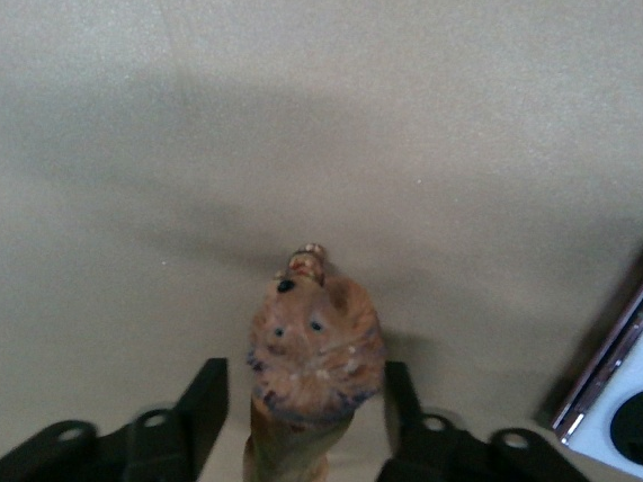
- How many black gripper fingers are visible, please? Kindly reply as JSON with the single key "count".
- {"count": 2}
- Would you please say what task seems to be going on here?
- Grasping a small animal figurine
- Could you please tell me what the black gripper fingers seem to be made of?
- Hard plastic or metal
- How far from the camera would you say the lion statue at (310, 359) is in cm? No need to be exact. Use a full sentence.
- Measured from the camera, the lion statue at (310, 359) is 9 cm away.
